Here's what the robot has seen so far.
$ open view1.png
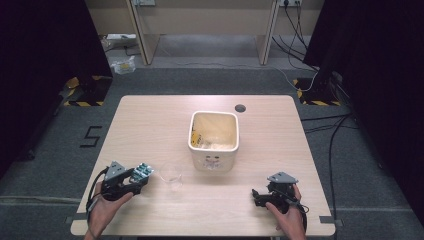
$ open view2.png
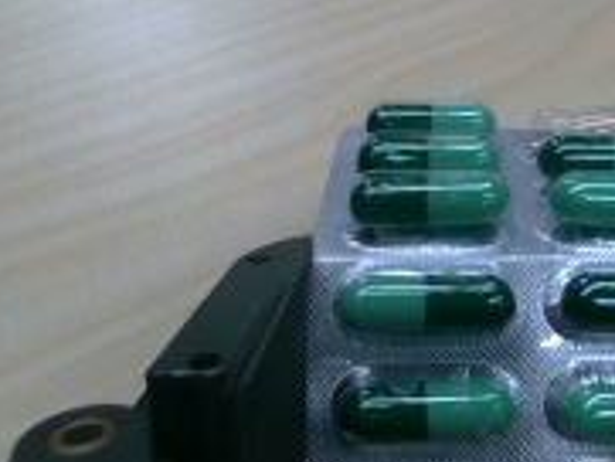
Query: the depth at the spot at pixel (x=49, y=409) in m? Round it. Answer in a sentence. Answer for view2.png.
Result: It's about 0.16 m away.
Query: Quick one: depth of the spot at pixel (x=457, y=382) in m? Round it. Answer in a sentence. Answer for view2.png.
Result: It's about 0.08 m away.
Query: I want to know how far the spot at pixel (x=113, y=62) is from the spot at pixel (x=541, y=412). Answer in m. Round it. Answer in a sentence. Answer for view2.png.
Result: It comes to 0.17 m.
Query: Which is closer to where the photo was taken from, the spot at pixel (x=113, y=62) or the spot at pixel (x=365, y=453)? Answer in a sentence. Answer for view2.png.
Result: The spot at pixel (x=365, y=453) is nearer the lens.
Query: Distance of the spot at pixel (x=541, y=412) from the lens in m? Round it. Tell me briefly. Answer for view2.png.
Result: 0.08 m.
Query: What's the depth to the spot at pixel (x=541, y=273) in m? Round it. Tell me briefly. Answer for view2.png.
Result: 0.09 m.
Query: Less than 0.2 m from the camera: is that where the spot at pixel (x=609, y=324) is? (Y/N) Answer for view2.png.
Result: Y
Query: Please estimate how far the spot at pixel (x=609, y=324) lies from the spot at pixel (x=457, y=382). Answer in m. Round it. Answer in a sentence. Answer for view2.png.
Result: It comes to 0.02 m.
